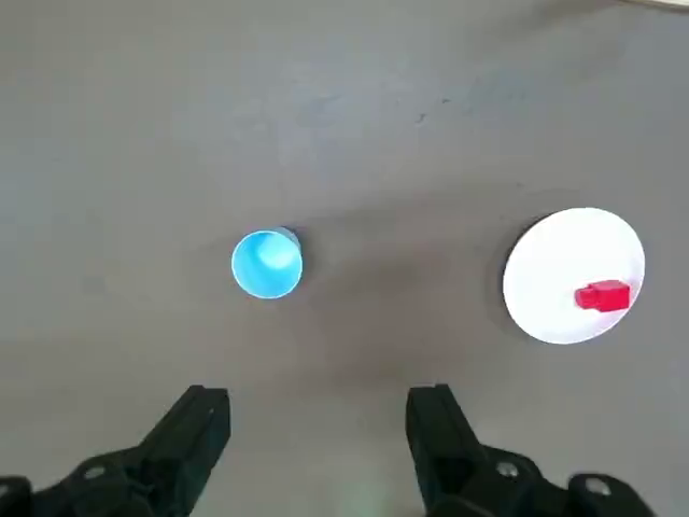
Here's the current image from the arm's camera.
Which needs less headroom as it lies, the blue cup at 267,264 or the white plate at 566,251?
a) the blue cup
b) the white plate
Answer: b)
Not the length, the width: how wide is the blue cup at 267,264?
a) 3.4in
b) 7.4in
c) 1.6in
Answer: a)
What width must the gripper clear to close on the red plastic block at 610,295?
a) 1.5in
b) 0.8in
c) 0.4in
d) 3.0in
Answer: a)
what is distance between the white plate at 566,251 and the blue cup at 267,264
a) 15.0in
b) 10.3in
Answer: a)
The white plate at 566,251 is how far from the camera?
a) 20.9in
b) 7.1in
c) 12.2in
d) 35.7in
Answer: a)
